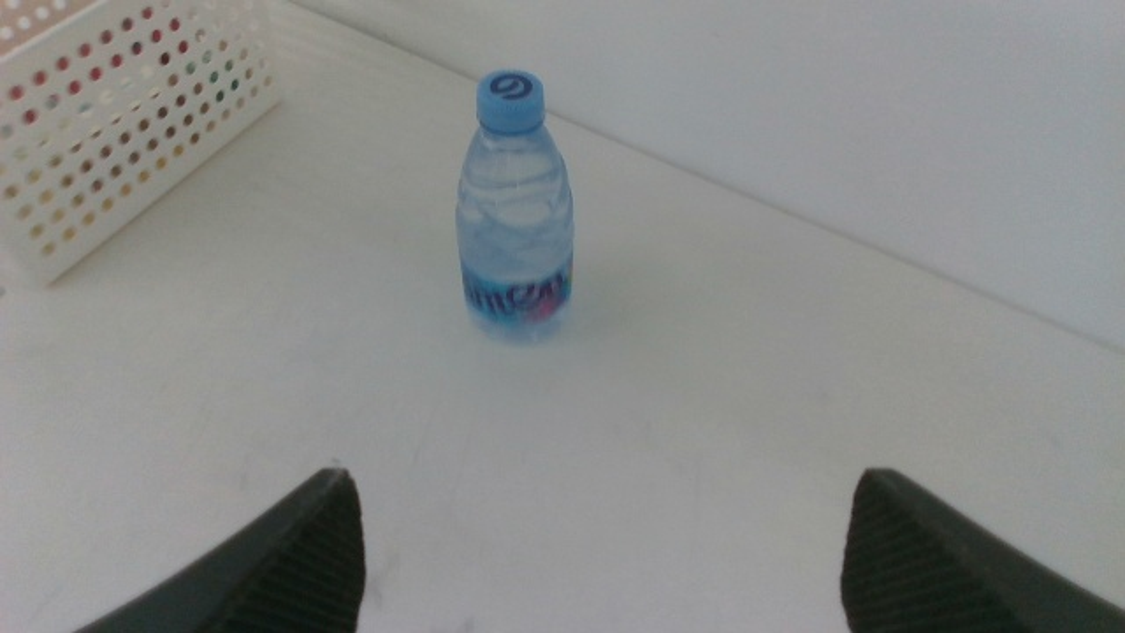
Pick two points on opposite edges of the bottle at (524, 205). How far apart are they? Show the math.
Physical size ≈ 6.0 cm
Opposite edges: (457, 205), (572, 205)
Apparent size = 572 − 457 = 115 px
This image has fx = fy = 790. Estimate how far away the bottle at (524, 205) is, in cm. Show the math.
Distance = focal length × physical size / apparent size = 790 × 6.0 / 115 = 41.2 cm
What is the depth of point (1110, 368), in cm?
48.4
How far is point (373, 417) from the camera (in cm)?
44.2
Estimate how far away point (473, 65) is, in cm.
65.1
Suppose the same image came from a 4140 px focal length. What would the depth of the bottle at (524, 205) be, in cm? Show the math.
Distance = focal length × physical size / apparent size = 4140 × 6.0 / 115 = 216.0 cm
